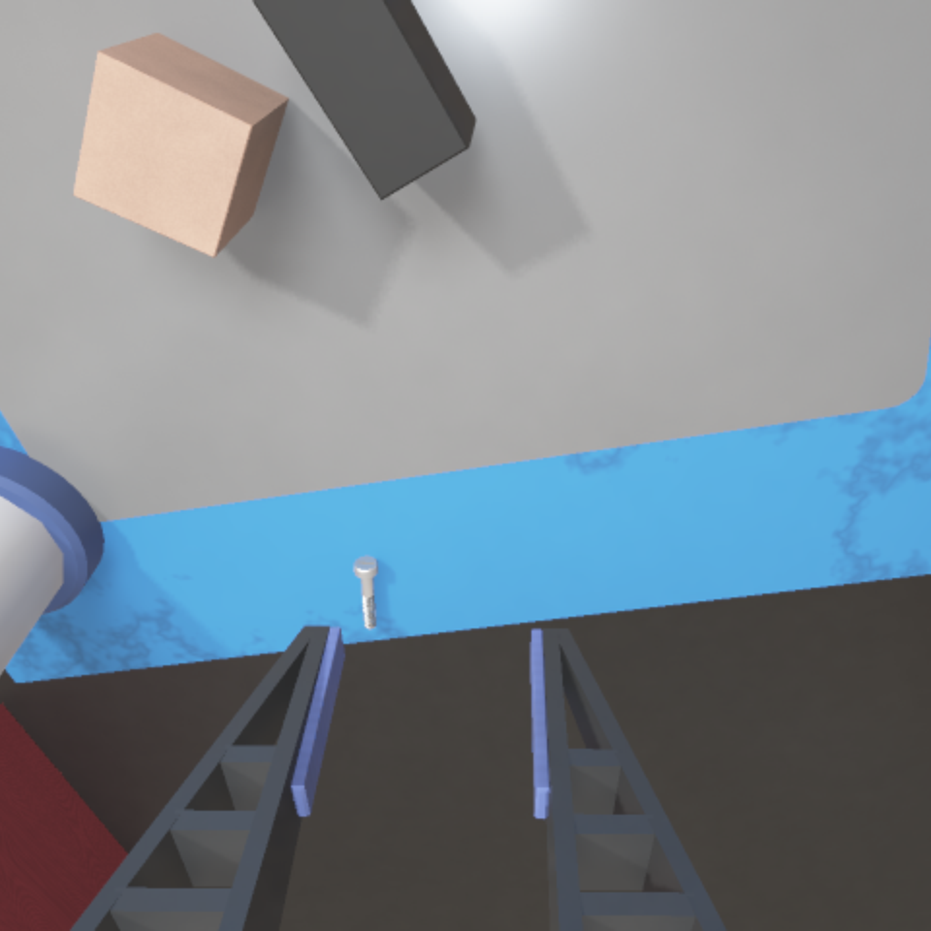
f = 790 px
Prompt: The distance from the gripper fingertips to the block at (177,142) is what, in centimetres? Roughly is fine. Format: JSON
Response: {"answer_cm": 18}

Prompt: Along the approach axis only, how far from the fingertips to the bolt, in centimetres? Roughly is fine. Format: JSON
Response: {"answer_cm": 19}

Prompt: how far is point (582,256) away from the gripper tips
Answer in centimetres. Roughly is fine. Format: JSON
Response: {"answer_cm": 20}

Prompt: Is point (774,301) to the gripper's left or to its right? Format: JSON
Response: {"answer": "right"}

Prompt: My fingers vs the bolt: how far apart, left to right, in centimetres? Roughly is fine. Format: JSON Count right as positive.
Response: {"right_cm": -6}

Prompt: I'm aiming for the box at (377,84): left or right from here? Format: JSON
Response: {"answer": "left"}

